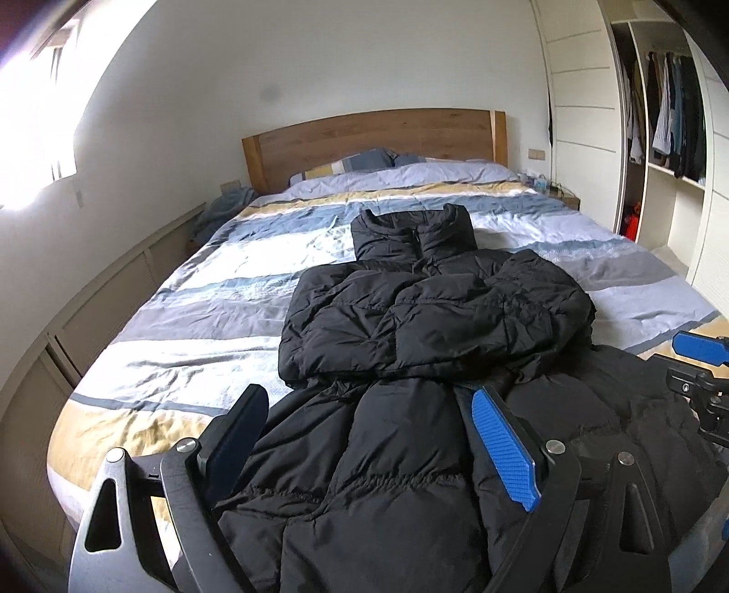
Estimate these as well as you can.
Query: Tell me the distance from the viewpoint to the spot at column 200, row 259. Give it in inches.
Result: Maybe 35.1 in.
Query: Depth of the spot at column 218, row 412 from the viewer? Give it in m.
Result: Around 0.342 m.
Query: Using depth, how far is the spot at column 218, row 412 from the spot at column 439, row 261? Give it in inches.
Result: Around 19.5 in, point to point.
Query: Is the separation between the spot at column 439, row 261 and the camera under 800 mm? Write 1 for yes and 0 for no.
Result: 1
